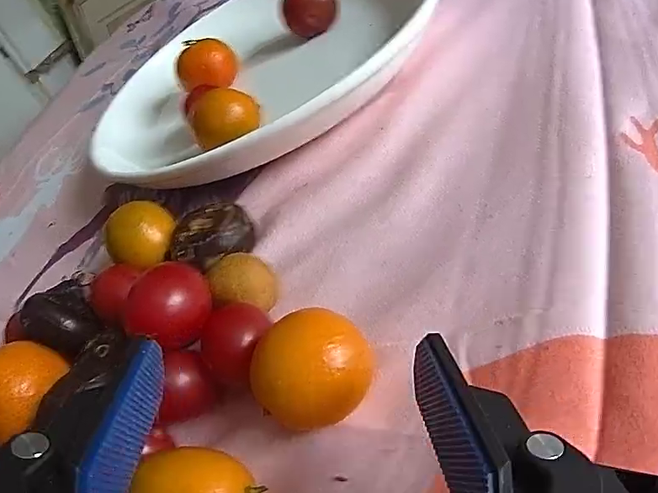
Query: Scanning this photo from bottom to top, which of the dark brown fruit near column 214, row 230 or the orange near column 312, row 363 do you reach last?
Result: The dark brown fruit.
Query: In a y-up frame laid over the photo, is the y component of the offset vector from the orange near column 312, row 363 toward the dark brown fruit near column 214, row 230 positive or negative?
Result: Positive.
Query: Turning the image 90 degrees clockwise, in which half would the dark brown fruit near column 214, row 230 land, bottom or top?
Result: Top.
